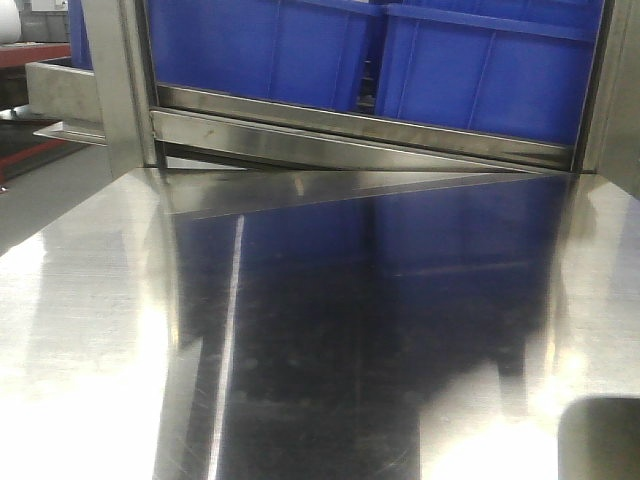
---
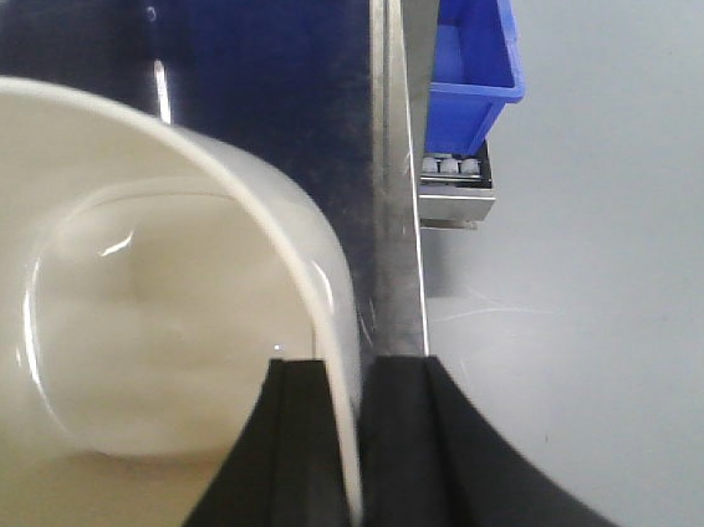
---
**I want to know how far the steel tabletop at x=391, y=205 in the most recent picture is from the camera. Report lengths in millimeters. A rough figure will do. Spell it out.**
Three hundred seven millimetres

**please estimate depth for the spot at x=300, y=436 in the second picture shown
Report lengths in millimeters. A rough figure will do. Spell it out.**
Ninety millimetres

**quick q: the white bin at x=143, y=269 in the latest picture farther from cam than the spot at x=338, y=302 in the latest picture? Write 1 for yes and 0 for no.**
1

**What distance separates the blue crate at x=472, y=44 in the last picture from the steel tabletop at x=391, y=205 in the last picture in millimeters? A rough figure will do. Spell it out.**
Nine hundred twenty-six millimetres

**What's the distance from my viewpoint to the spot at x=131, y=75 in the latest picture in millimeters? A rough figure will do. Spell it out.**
Three hundred sixty-four millimetres

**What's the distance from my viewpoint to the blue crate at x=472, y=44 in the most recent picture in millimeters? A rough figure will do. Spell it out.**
One thousand one hundred twenty-eight millimetres

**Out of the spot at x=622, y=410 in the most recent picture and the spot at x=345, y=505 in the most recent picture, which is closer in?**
The spot at x=345, y=505 in the most recent picture

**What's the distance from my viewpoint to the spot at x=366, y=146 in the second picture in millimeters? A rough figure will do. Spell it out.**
Three hundred twenty-six millimetres

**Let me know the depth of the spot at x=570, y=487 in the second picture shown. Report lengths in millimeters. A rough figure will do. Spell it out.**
One thousand eighteen millimetres

